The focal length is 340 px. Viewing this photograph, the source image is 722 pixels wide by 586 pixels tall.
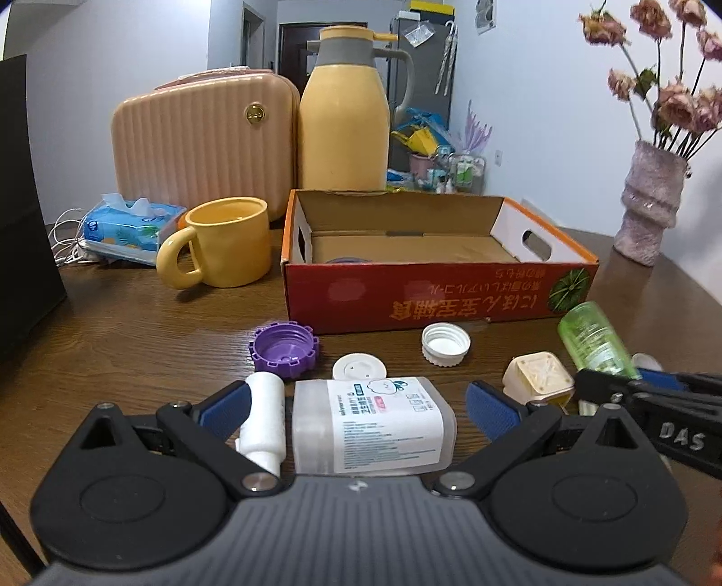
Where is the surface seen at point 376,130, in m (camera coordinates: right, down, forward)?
(0.024, -0.247, 0.445)

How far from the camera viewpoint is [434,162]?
2.249 metres

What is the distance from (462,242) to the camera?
0.492m

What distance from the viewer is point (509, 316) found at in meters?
0.321

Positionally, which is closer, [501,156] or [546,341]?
[546,341]

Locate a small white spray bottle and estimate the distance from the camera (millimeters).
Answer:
(264, 413), 193 millimeters

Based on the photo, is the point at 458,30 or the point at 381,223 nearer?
the point at 381,223

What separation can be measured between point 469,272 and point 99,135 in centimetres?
342.6

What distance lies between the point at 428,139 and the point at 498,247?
226.9 centimetres

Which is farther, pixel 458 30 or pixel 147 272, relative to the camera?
pixel 458 30

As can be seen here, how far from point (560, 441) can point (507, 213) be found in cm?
46.8

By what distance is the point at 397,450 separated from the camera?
0.510ft

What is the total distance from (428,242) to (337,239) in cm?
13.1

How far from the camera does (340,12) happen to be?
3.219 meters

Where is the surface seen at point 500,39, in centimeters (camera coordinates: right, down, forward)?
(84.0, -156.0, 142.7)

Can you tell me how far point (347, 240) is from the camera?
47.2cm

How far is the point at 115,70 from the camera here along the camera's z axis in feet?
5.937

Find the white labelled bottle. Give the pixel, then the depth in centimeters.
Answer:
[374, 424], 15.7 centimeters

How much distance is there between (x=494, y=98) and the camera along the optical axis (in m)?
1.661
